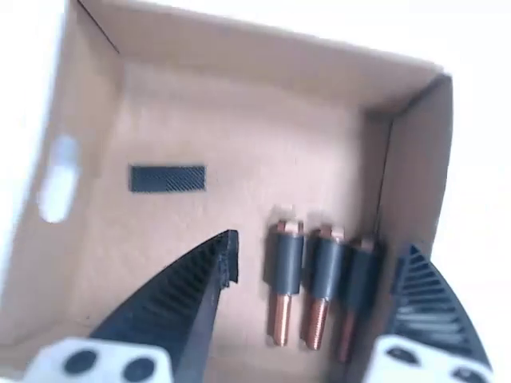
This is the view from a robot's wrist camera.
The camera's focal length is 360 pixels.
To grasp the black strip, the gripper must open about 1.8 centimeters.
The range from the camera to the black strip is 24.4 centimeters.
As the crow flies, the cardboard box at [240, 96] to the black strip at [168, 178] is 7.6 centimeters.
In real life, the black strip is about 5.1 centimeters long.
